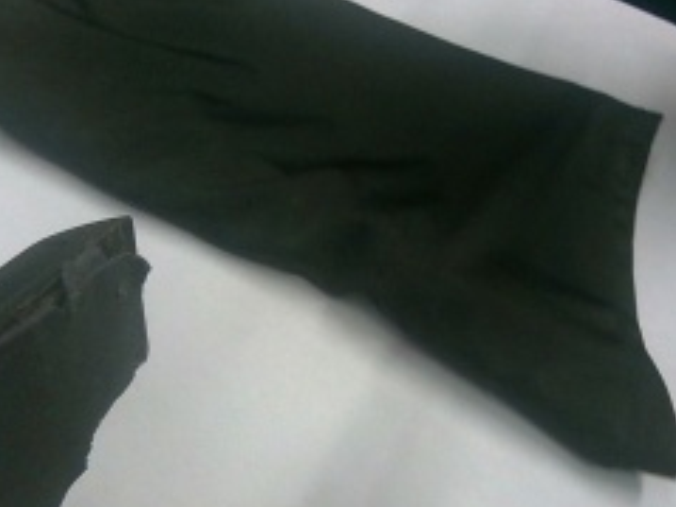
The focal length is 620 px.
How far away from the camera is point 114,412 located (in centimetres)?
20.0

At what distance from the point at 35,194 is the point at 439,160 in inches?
6.72

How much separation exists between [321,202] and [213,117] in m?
0.067

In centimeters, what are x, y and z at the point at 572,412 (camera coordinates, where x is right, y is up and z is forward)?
(8.0, -5.4, 20.5)

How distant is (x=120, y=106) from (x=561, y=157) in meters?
0.209

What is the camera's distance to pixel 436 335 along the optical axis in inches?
8.66

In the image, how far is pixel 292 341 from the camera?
0.225m

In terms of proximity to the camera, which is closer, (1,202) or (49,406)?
(49,406)

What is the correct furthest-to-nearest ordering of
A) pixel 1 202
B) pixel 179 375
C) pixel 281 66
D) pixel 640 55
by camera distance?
pixel 640 55 > pixel 281 66 > pixel 1 202 > pixel 179 375

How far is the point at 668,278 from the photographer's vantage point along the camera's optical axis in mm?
277

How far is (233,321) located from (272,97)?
0.120 metres

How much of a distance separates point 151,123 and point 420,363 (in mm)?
151

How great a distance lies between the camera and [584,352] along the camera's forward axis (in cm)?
21.8

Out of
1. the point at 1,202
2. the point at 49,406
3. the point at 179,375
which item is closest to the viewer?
the point at 49,406

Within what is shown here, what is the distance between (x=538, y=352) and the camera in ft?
0.705

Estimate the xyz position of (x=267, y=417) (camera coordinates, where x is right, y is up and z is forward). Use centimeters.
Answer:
(-2.3, -5.3, 20.7)

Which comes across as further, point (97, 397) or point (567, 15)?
point (567, 15)

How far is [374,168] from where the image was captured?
0.905 ft

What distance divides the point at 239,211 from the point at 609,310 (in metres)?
0.152

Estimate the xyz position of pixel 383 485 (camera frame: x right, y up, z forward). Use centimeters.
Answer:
(1.5, -7.4, 19.9)

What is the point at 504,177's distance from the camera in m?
0.284

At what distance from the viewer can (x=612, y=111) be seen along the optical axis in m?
0.331

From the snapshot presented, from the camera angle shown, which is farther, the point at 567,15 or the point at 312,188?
the point at 567,15
